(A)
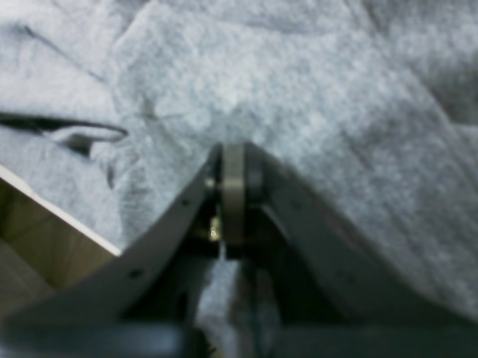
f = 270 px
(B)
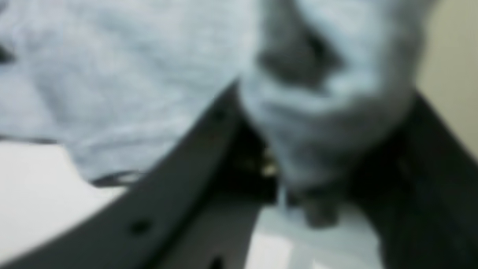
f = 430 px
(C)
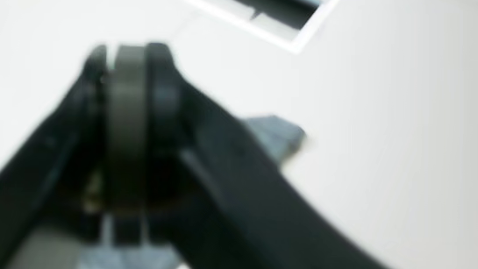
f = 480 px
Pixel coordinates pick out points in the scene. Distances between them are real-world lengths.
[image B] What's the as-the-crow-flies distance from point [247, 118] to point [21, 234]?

The distance separating point [247, 118] and point [21, 234] is roughly 26.5 centimetres.

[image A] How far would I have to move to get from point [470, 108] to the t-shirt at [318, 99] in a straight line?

The segment joining point [470, 108] and the t-shirt at [318, 99] has a length of 5.4 centimetres.

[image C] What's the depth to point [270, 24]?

Looking through the camera, point [270, 24] is about 51.9 centimetres away.

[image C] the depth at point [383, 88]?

The camera sees point [383, 88] at a depth of 49.5 centimetres.

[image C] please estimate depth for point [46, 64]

The z-distance from the camera to point [46, 64] is 48.0 centimetres.

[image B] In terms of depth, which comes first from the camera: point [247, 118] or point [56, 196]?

For point [247, 118] versus point [56, 196], closer to the camera is point [247, 118].

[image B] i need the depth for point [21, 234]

The photo places point [21, 234] at a depth of 30.8 centimetres.

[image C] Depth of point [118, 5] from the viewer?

The depth of point [118, 5] is 51.9 centimetres.

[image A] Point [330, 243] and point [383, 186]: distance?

The segment joining point [330, 243] and point [383, 186] has a length of 5.6 centimetres.

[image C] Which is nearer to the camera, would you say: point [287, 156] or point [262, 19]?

For point [287, 156] versus point [262, 19], closer to the camera is point [287, 156].

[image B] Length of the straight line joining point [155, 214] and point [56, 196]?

Measured point to point, point [155, 214] and point [56, 196] are 23.8 centimetres apart.

